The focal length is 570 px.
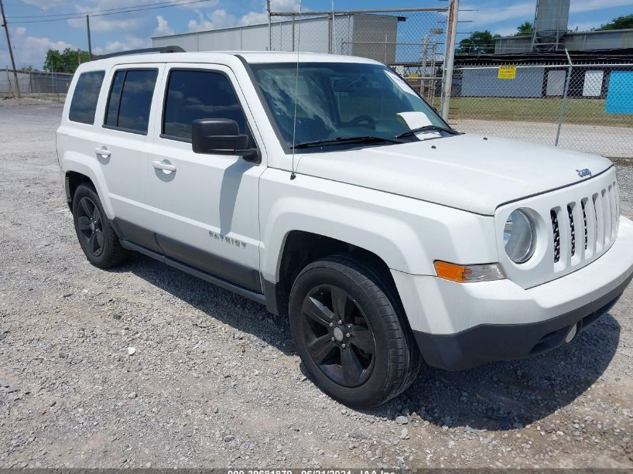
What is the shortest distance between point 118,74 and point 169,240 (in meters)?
1.69

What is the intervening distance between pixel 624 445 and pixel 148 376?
2.81 m

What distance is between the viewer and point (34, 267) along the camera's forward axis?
576cm

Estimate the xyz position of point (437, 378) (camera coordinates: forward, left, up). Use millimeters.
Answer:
(3616, -775, -906)

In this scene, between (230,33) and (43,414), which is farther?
(230,33)

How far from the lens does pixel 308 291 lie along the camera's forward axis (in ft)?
11.0

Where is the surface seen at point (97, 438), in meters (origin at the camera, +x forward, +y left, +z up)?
(3.09, 1.20, -1.10)

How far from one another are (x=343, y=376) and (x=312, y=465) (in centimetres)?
57

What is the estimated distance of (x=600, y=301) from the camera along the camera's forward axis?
297cm

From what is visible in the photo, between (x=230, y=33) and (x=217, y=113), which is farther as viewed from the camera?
(x=230, y=33)

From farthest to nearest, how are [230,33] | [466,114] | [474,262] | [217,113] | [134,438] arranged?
[466,114]
[230,33]
[217,113]
[134,438]
[474,262]

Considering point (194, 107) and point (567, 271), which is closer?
point (567, 271)

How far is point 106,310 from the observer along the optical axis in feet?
15.6

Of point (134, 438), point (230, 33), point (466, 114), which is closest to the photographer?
point (134, 438)

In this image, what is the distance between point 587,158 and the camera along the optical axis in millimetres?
3536

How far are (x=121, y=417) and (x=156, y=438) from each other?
0.33 m

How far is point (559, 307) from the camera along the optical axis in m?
2.71

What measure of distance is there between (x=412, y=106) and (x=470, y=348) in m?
2.26

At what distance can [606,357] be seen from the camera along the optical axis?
3.82 m

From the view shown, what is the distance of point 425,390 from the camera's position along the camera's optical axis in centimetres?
349

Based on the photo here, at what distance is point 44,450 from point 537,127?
64.7ft

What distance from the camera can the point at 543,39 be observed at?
47419mm

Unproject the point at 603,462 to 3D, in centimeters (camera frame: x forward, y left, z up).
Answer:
(281, -143, -112)
